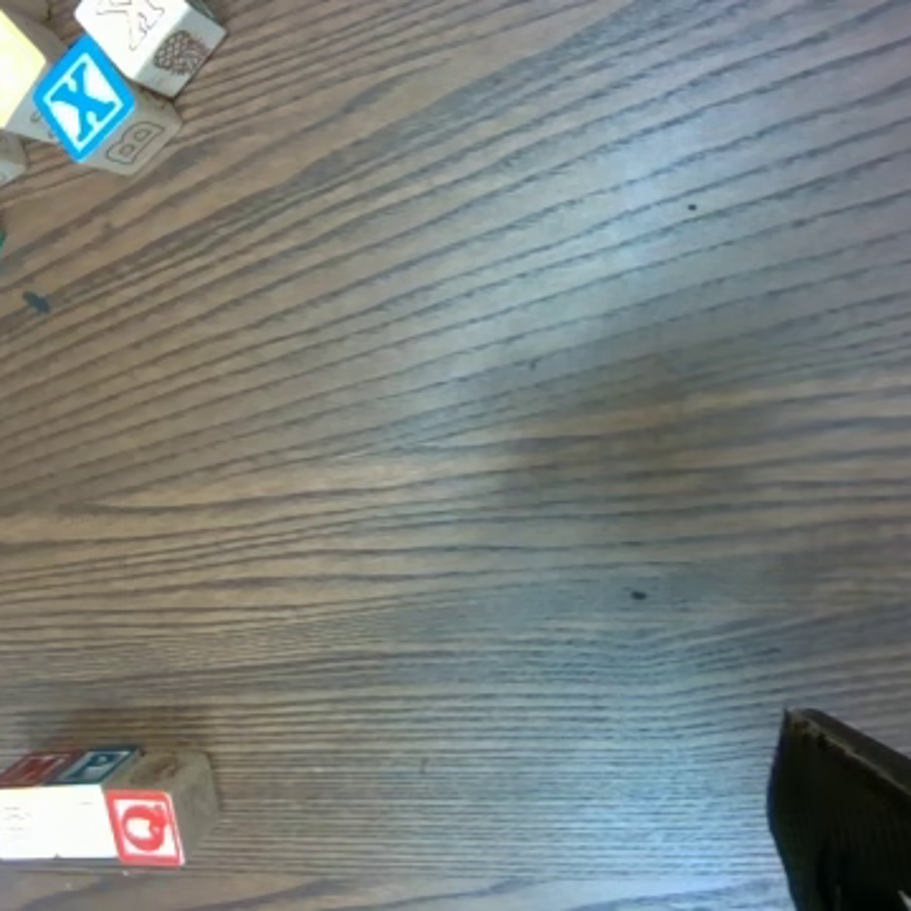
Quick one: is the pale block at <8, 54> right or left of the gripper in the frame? Left.
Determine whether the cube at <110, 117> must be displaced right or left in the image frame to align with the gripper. Right.
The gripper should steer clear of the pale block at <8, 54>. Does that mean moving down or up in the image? Down.
